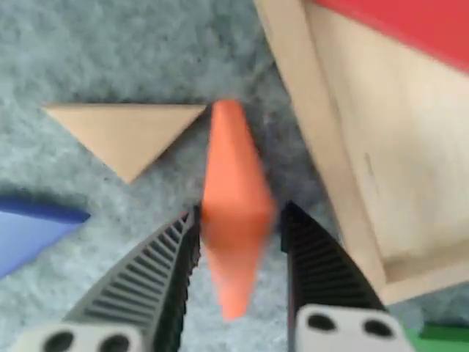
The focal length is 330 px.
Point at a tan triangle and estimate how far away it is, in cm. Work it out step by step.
Pixel: (126, 133)
Opposite edges: (124, 104), (124, 181)
Size in pixels = 181 − 104 = 77 px
True size ≈ 2.4 cm
Distance = focal length × true size ÷ size in pixels = 330 × 2.4 ÷ 77 = 10.3 cm
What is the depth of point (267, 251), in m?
0.129
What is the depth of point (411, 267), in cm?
12.3
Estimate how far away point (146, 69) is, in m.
0.101
